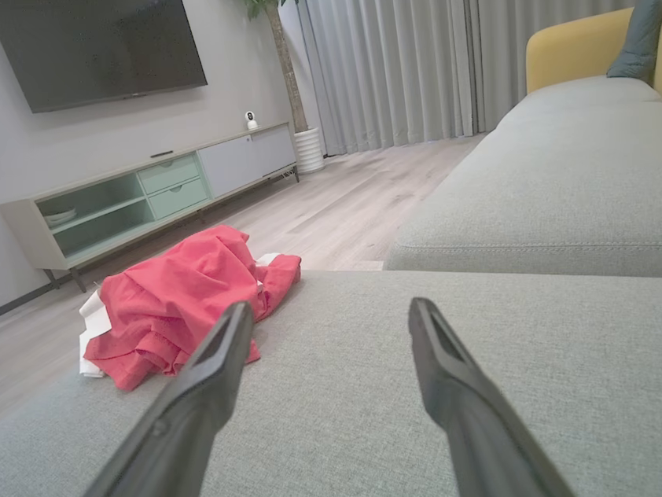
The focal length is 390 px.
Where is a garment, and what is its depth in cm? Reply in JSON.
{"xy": [165, 300], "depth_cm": 33.9}
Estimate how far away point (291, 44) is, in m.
3.676
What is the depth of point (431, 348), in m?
0.088
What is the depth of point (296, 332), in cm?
38.0
